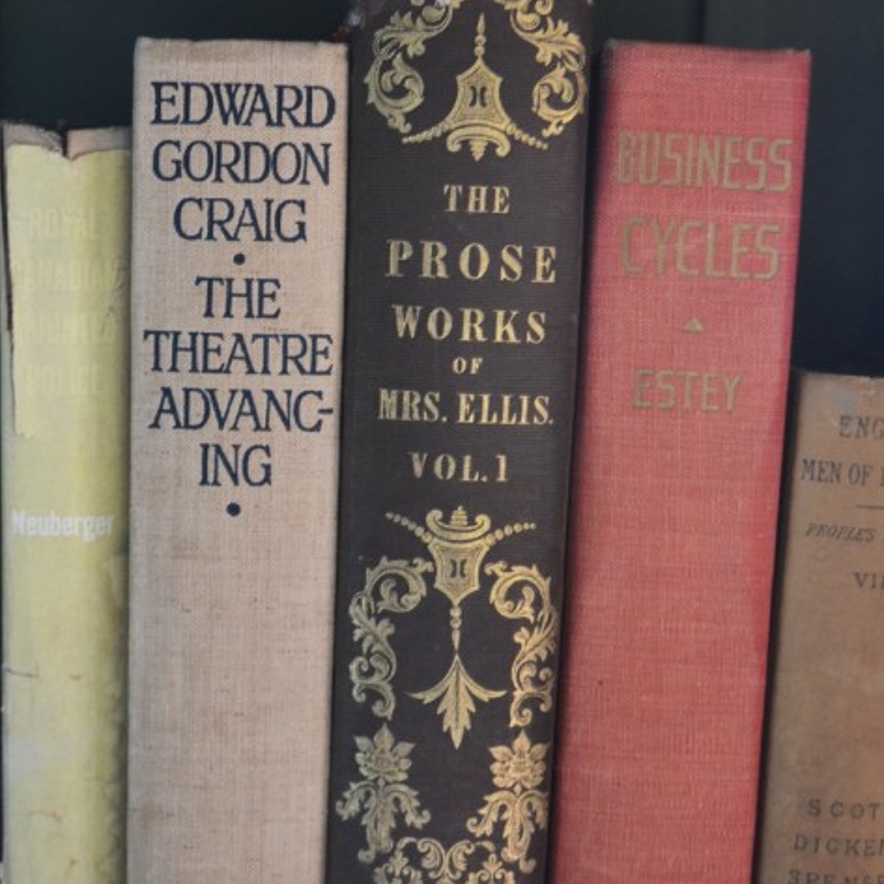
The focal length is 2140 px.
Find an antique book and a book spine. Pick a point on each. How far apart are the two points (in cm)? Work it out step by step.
Antique book: pixel (455, 417), depth ≈ 47.1 cm
Book spine: pixel (232, 451), depth ≈ 47.4 cm
Difference across the image ≈ 5.0 cm
Depth difference = 47.4 - 47.1 = 0.3 cm
Total distance = √(difference across the image² + depth difference²) = √(5.0² + 0.3²) = 5.0 cm
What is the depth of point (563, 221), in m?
0.471
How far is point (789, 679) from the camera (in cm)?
48.3
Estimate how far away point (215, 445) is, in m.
0.473
